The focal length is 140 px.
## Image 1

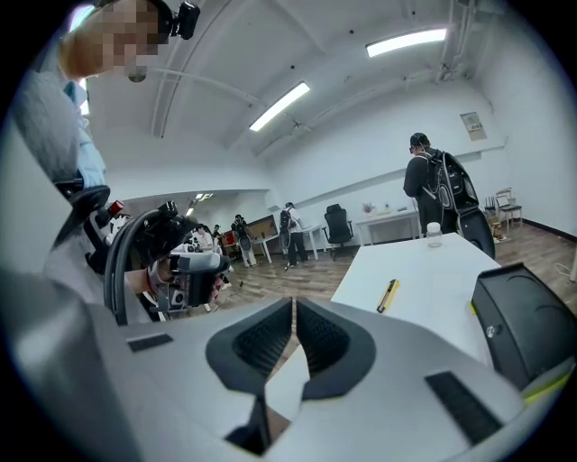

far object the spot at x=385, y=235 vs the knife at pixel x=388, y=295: spot at x=385, y=235
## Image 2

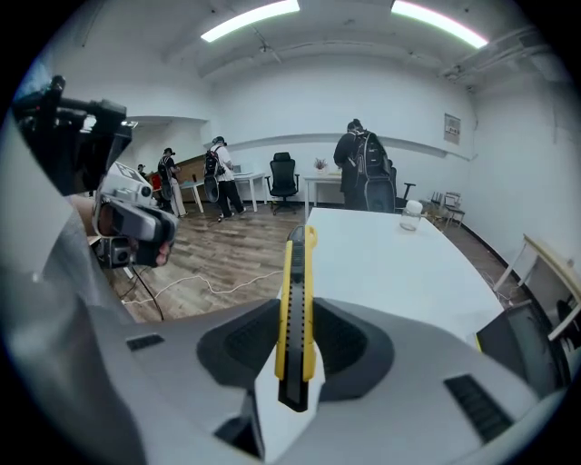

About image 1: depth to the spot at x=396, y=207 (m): 2.41
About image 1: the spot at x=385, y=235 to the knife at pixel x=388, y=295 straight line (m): 2.85
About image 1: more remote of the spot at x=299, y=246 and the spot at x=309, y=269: spot at x=299, y=246
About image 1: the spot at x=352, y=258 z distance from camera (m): 2.57
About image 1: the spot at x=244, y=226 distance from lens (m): 3.45
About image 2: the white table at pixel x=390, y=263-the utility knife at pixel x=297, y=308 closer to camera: utility knife
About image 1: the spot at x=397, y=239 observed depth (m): 2.49
